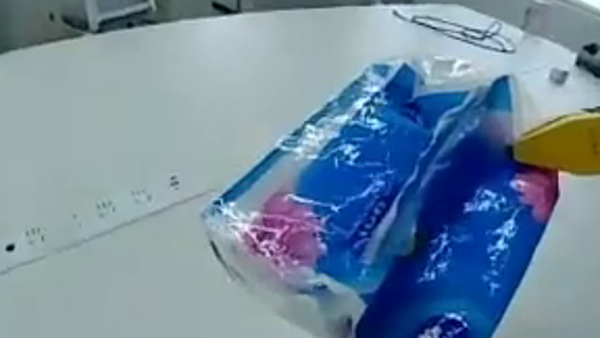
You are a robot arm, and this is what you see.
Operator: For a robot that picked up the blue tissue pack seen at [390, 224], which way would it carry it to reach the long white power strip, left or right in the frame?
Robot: left
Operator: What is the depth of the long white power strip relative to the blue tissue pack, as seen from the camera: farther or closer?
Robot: farther
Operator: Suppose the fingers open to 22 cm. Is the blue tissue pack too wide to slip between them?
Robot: no
